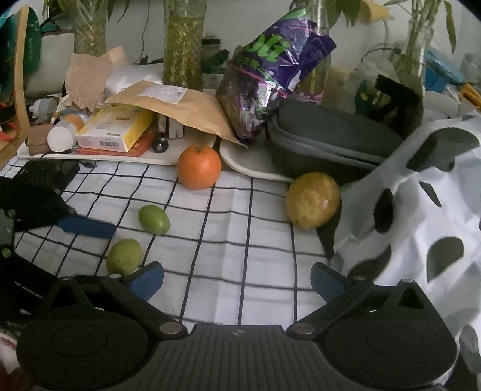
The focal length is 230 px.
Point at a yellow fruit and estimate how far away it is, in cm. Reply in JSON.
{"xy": [313, 200], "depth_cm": 20.9}
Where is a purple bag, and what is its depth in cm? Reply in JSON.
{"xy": [266, 71], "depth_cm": 25.5}
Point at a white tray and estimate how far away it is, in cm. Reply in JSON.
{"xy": [194, 136], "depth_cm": 33.3}
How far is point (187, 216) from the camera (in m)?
0.235
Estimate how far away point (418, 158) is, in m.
0.163
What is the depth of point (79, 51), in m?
0.298
